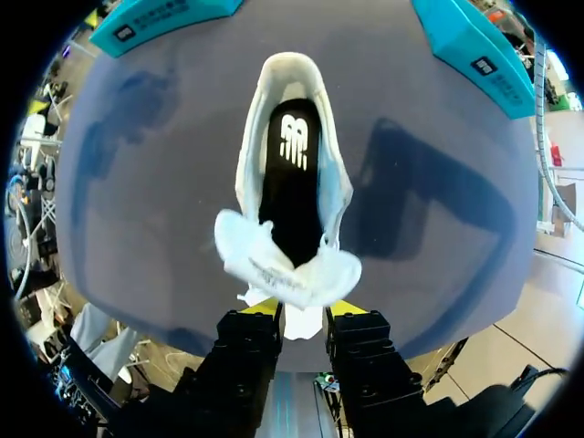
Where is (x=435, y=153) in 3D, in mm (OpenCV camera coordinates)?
(206, -111, 236)

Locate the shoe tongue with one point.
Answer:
(276, 266)

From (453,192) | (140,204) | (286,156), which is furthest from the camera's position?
(453,192)

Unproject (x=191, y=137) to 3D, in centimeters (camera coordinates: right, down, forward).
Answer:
(-15.4, -11.8, 20.8)

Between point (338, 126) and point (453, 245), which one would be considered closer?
point (338, 126)

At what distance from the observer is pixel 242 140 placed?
215 millimetres

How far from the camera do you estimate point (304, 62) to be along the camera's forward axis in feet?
0.331

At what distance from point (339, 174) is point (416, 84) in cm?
27.7

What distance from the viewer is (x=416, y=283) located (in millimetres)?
262

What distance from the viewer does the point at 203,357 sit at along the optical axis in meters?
0.254

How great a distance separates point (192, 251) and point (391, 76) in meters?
0.399

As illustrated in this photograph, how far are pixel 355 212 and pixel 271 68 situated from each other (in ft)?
0.616

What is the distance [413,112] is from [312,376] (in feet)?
2.814

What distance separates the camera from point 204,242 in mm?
229

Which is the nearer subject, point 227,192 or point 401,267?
point 227,192

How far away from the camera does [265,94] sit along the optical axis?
13.0cm

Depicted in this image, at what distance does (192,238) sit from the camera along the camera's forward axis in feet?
0.743

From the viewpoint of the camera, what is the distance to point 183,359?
1.091 metres
